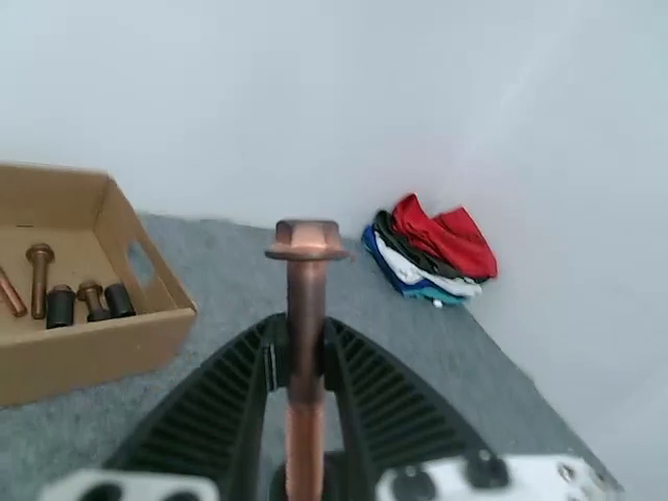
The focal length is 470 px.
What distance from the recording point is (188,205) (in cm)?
57.1

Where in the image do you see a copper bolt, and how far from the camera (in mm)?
(306,314), 121 mm

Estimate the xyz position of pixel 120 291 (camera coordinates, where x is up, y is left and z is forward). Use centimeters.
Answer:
(-3.5, 18.0, 40.3)

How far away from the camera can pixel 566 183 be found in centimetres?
68.2

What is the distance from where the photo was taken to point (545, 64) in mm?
709

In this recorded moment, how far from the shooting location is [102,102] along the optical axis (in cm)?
44.7

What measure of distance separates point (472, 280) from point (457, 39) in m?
0.35

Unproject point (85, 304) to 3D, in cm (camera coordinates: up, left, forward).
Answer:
(-4.5, 20.6, 39.4)

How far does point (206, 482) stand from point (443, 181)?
776 millimetres

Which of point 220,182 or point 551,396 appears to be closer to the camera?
point 220,182

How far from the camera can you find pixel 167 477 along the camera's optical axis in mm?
75

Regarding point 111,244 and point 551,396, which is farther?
point 551,396

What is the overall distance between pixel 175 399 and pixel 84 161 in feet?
1.48

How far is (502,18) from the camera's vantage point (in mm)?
634

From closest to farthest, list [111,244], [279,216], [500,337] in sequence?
[111,244] → [279,216] → [500,337]

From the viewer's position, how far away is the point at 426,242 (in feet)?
2.37

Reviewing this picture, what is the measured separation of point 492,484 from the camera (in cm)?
7.0

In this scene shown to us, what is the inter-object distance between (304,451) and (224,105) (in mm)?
446
